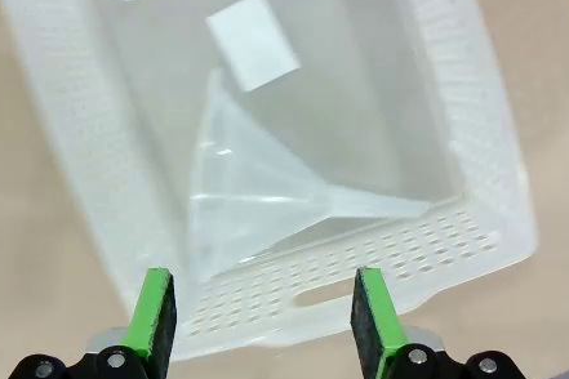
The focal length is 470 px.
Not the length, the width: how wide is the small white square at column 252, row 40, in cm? 3.8
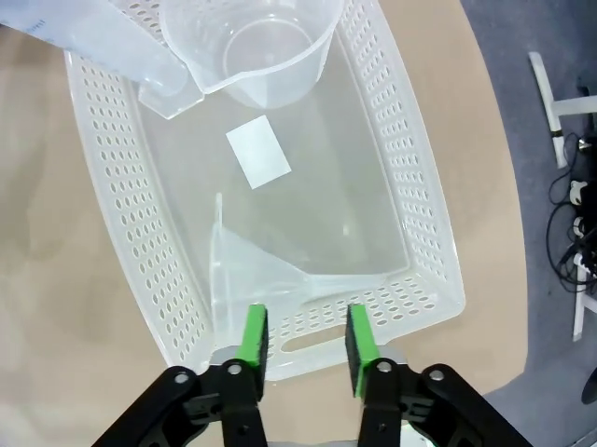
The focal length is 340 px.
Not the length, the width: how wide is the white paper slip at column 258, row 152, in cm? 3.5
